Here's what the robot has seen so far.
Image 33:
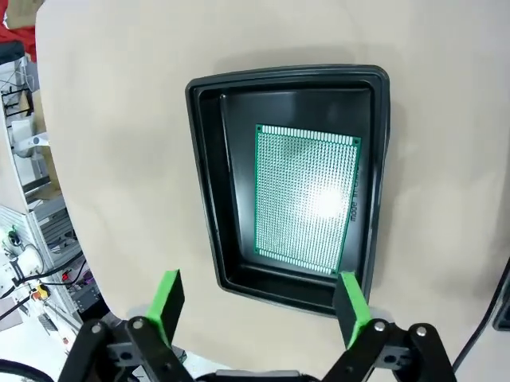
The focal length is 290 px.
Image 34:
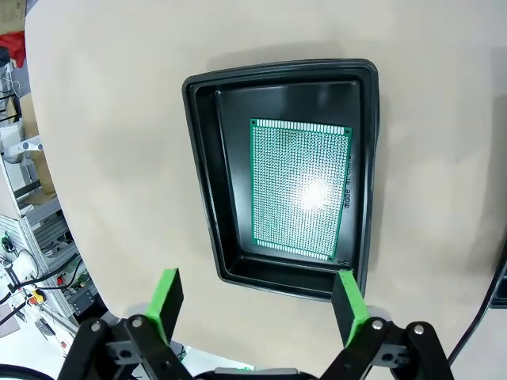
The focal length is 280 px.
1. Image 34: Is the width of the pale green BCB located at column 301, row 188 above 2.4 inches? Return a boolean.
True
